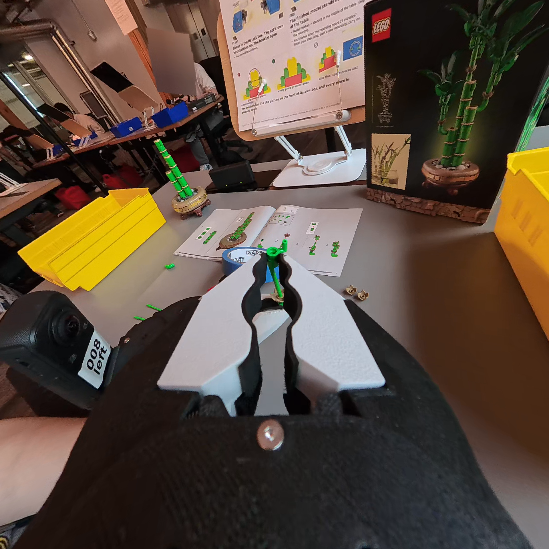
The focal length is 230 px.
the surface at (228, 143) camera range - 317.3 centimetres
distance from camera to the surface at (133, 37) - 268.0 centimetres
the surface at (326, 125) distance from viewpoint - 44.2 centimetres
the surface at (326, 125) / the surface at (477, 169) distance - 26.5 centimetres
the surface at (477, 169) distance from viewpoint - 29.4 centimetres
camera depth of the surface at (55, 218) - 384.2 centimetres
